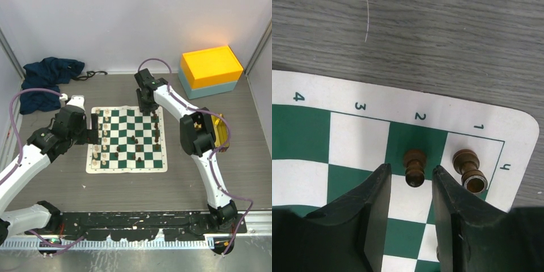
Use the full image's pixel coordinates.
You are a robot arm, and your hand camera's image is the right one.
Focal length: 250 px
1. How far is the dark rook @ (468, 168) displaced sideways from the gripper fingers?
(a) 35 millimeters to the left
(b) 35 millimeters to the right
b
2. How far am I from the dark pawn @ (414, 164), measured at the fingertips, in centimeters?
0.4 centimeters.
